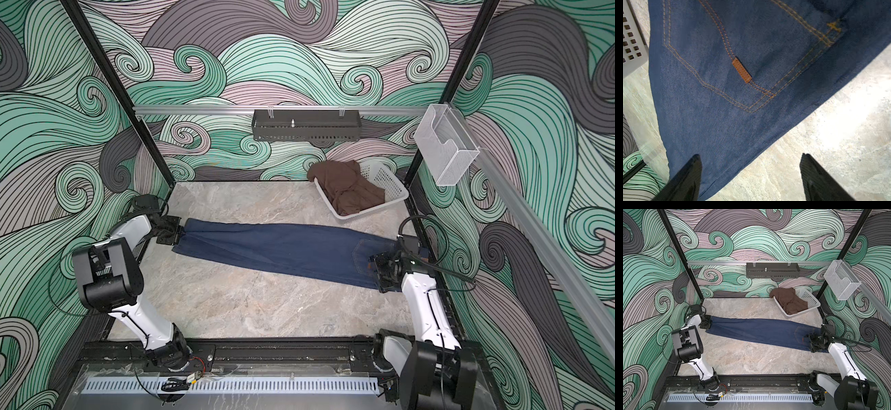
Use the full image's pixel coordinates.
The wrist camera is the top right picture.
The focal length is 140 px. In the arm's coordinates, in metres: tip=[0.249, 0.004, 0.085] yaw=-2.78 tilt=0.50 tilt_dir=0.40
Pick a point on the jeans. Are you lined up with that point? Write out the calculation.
Jeans: pixel (719, 132)
Spot straight below the gripper: (779, 107)
Offset right in the picture: about -0.088 m
Offset up in the picture: about -0.076 m
Picture right, in the arm's axes = (cos(yaw), sin(yaw)) = (cos(-2.78), sin(-2.78)) = (-0.935, -0.354)
Picture up, in the arm's axes = (-sin(yaw), cos(yaw)) = (0.354, -0.935)
Move = offset right * picture right + offset up * picture up = -0.088 * (-0.935, -0.354) + (-0.076) * (0.354, -0.935) = (0.055, 0.102) m
New position = tip + move = (0.249, 0.004) + (0.055, 0.102) = (0.304, 0.106) m
Length of the move = sqrt(0.055^2 + 0.102^2) = 0.116 m
Lined up (within 0.02 m)? 0.116 >= 0.02, so no
